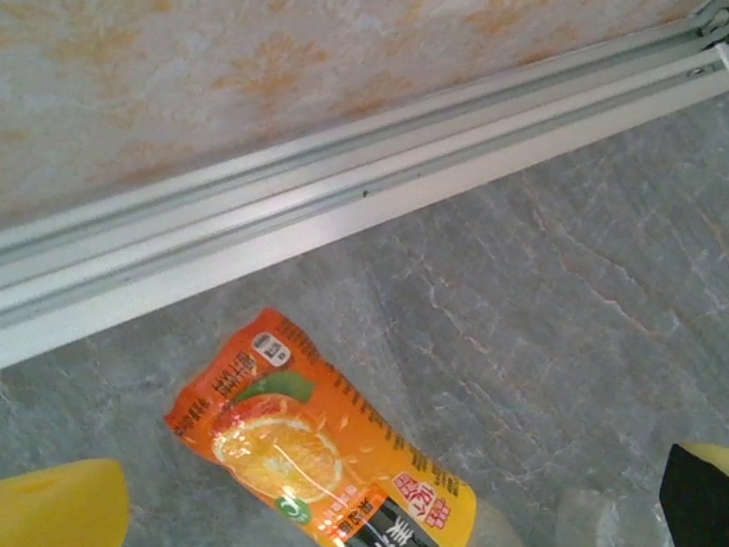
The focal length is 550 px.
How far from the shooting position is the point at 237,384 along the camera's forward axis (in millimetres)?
204

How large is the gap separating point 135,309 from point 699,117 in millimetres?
373

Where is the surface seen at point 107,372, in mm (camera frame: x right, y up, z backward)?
(-117, -45, -254)

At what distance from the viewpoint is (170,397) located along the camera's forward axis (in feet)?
0.843

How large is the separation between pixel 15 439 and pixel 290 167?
0.619 feet

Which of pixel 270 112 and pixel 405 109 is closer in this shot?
pixel 270 112

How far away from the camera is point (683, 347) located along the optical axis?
0.323m

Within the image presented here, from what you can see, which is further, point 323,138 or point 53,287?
point 323,138

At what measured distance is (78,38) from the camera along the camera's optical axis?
0.628 feet

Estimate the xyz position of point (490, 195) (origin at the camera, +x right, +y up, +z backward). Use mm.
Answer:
(73, 45, -315)

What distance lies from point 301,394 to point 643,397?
8.38 inches

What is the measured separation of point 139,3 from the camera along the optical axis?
7.39 inches

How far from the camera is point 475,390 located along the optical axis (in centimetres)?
28.9

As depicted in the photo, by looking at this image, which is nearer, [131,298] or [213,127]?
[131,298]

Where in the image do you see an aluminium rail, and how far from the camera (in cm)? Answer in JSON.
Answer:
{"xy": [295, 201], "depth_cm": 30.4}

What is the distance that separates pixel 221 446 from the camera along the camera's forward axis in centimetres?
20.7

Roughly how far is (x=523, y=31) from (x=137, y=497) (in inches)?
13.29

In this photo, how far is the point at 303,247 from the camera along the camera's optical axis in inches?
11.24
